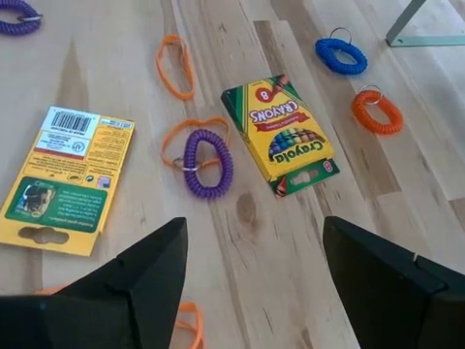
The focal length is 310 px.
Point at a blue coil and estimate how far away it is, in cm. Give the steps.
Location: (327, 45)
Edges: (315, 45), (366, 68)
Apparent size = √((366 − 315)² + (68 − 45)²) = 56 px
True size ≈ 6.1 cm
Distance from the camera = focal length × true size / apparent size = 310 × 6.1 / 56 = 33.8 cm
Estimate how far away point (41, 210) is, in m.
0.222
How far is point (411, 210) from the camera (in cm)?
28.7
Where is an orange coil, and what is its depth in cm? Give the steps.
Location: (368, 97)
Edges: (356, 95), (397, 132)
Apparent size = √((397 − 356)² + (132 − 95)²) = 55 px
True size ≈ 5.6 cm
Distance from the camera = focal length × true size / apparent size = 310 × 5.6 / 55 = 31.6 cm
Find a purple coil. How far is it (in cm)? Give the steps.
Location: (201, 135)
Edges: (208, 131), (208, 198)
Apparent size = 198 − 131 = 67 px
True size ≈ 5.6 cm
Distance from the camera = focal length × true size / apparent size = 310 × 5.6 / 67 = 25.9 cm
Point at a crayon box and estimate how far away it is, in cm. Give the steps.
Location: (289, 145)
Edges: (253, 81), (310, 184)
Apparent size = √((310 − 253)² + (184 − 81)²) = 118 px
True size ≈ 11.3 cm
Distance from the camera = focal length × true size / apparent size = 310 × 11.3 / 118 = 29.7 cm
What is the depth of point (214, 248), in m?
0.243
